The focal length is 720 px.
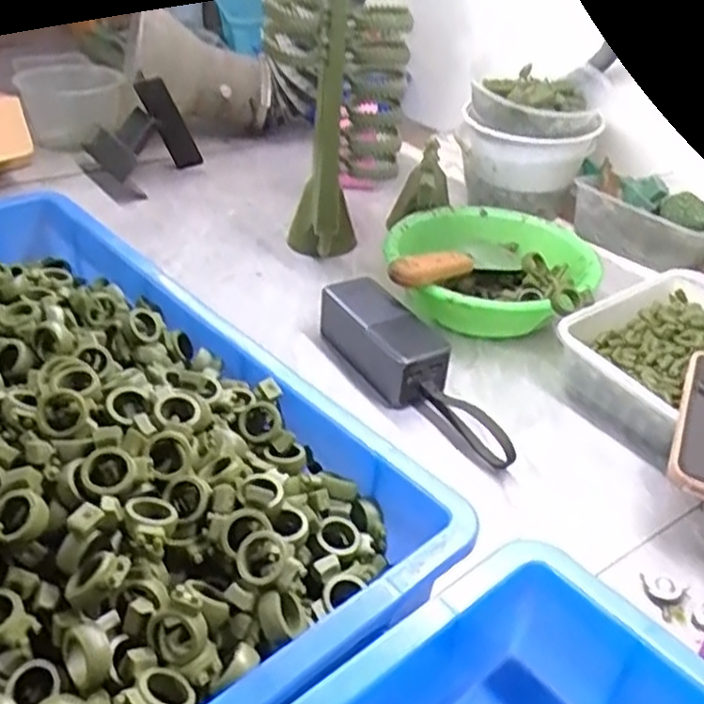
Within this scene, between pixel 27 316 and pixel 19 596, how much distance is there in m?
0.236

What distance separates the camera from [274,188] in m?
1.010

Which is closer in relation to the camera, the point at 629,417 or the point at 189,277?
the point at 629,417

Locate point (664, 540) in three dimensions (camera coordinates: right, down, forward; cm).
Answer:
(21.5, 13.0, 49.6)

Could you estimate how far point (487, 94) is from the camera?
81.1 centimetres

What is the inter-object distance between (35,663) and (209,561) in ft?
0.294

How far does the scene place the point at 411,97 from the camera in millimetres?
1186

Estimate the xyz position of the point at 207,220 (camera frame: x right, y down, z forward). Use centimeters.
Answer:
(-17.6, -16.0, 87.9)

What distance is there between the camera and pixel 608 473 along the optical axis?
552 millimetres

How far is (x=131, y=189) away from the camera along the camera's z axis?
88.4 cm

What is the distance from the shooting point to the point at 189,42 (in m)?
0.960

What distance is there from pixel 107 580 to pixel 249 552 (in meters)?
0.071

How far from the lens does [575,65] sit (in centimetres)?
89.2

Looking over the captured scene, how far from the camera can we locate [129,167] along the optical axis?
912mm

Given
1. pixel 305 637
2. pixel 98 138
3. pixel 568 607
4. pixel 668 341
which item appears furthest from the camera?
pixel 98 138

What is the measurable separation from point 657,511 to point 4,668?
423 mm

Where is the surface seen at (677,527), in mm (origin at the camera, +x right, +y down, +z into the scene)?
(226, 122, 504)

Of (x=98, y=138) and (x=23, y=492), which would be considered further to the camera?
(x=98, y=138)

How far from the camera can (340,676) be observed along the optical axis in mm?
319

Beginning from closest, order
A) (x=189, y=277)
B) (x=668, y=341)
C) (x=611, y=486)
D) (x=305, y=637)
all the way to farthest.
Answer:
1. (x=305, y=637)
2. (x=611, y=486)
3. (x=668, y=341)
4. (x=189, y=277)

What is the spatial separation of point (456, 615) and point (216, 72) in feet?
2.962

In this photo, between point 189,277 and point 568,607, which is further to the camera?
point 189,277

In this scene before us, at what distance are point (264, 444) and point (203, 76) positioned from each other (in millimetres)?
716
